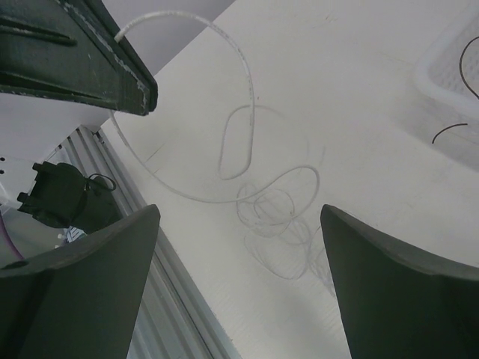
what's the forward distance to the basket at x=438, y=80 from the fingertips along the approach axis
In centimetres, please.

20.1

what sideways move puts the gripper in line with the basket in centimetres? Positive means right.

+21.3

